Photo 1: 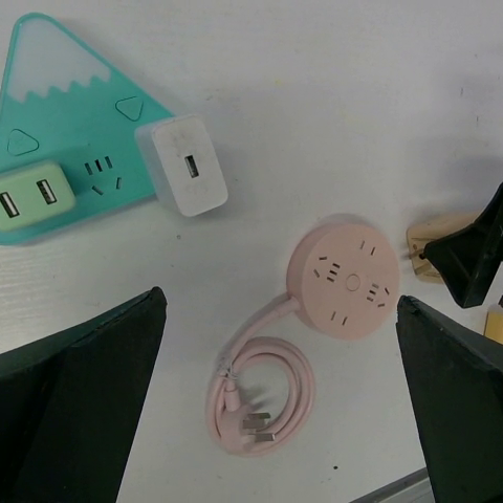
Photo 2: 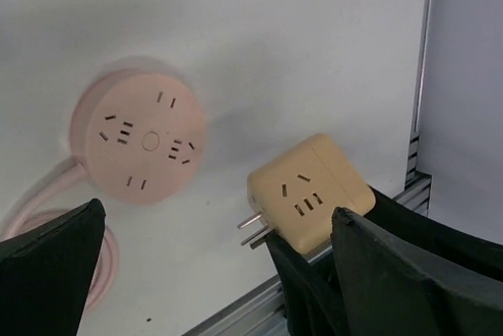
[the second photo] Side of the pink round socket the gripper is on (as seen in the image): right
